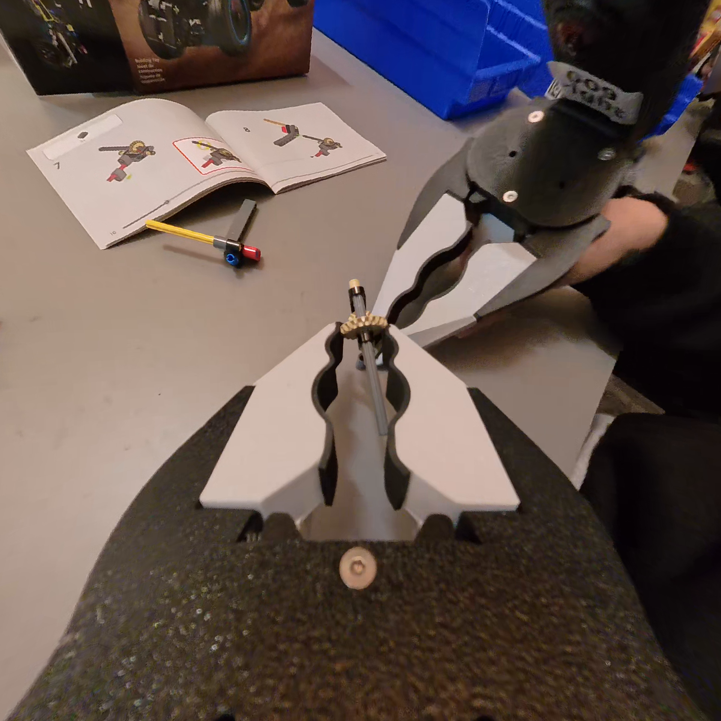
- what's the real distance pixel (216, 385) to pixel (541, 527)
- 15.7 cm
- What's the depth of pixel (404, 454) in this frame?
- 7.4 cm
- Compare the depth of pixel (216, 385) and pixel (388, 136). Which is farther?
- pixel (388, 136)
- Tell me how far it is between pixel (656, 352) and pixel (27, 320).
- 41.3 cm
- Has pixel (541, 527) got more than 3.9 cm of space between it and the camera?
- yes
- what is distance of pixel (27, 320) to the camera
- 15.8 cm
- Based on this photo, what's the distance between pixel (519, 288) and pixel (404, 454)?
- 12.1 cm
